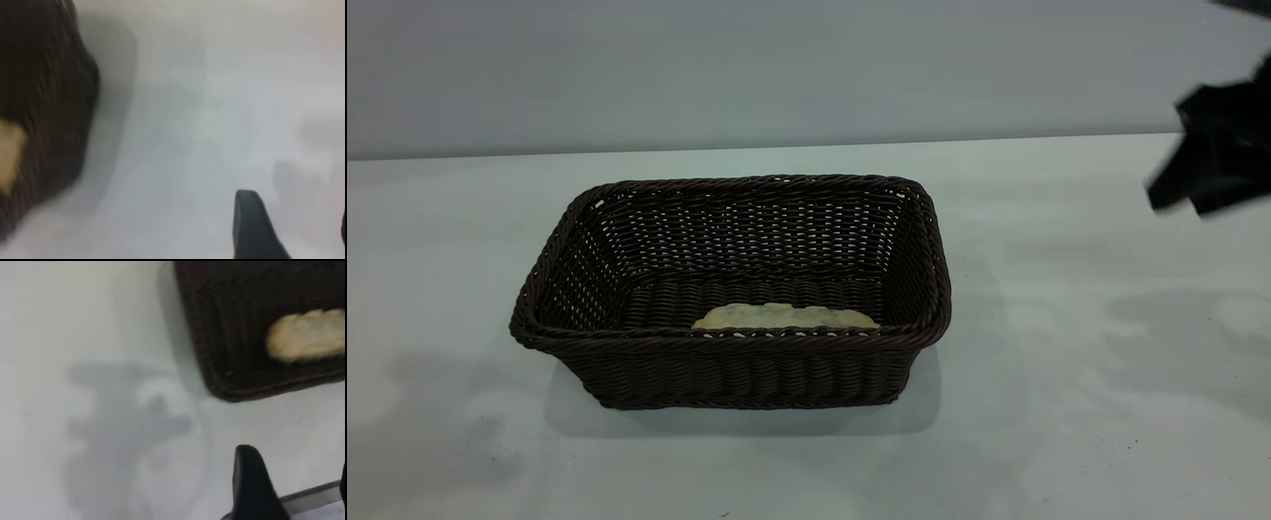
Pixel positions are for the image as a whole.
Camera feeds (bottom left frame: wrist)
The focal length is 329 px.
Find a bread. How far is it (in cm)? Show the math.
Pixel: (307, 334)
Endpoints: (303, 314), (310, 360)
Size in the image = √((310 − 303)² + (360 − 314)²) = 47 px
True size ≈ 5.8 cm
Depth = focal length × true size ÷ size in the image = 329 × 5.8 ÷ 47 = 40.6 cm
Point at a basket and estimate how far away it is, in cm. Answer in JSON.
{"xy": [227, 342], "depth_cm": 45.1}
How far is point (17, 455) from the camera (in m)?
0.434
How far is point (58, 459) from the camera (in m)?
0.441
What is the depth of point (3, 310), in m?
0.425
